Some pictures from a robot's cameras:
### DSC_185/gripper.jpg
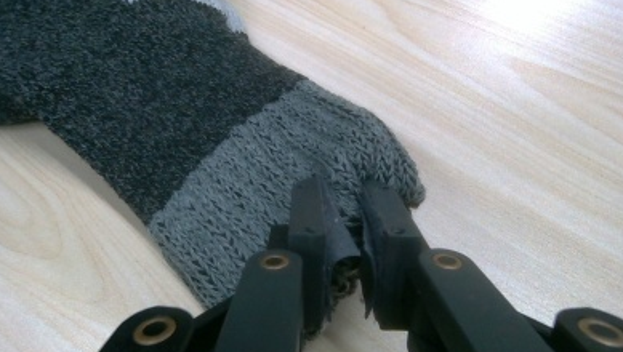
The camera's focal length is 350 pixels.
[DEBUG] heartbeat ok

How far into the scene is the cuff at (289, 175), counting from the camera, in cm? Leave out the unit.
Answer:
10.8
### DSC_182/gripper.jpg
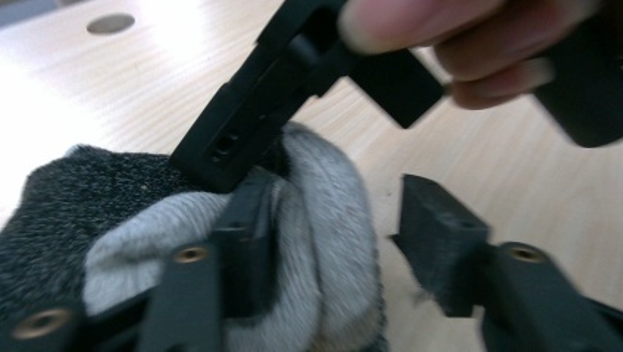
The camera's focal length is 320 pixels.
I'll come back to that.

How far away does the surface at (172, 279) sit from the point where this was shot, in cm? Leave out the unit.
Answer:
6.2
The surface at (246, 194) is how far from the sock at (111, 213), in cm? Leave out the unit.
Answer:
7.0
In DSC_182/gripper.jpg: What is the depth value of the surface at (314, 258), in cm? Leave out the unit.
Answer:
10.0
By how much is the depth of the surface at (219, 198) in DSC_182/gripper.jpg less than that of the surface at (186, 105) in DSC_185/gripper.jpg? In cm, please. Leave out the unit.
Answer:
2.8
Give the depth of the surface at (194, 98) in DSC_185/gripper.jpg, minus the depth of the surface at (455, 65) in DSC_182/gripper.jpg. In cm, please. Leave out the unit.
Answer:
4.9
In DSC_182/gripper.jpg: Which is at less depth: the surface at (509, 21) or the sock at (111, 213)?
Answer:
surface at (509, 21)
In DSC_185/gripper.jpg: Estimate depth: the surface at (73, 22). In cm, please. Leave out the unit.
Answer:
16.6
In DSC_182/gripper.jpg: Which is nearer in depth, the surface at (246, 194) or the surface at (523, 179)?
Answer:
surface at (246, 194)
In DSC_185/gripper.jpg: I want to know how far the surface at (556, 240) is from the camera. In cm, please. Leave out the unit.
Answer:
13.2
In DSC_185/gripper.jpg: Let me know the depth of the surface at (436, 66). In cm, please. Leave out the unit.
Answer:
17.0
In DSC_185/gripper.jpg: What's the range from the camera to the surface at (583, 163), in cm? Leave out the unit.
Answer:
14.4
